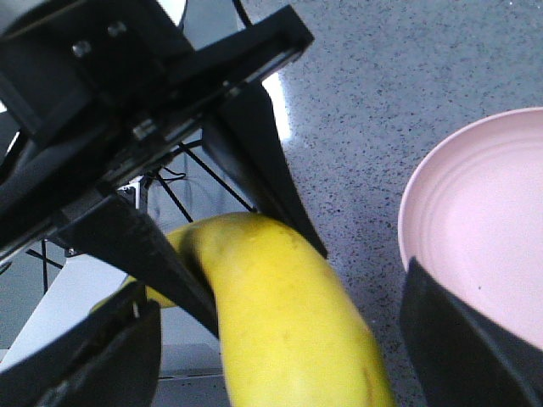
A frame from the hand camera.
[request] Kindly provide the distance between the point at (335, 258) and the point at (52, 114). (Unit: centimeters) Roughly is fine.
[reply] 24cm.
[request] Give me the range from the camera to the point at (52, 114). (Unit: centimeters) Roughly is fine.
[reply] 12cm.
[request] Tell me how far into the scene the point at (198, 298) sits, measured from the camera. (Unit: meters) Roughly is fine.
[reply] 0.15m.
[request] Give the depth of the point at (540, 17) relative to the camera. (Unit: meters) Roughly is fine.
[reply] 0.38m.
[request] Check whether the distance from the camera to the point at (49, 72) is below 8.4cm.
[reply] No.
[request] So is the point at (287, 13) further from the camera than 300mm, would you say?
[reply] No.
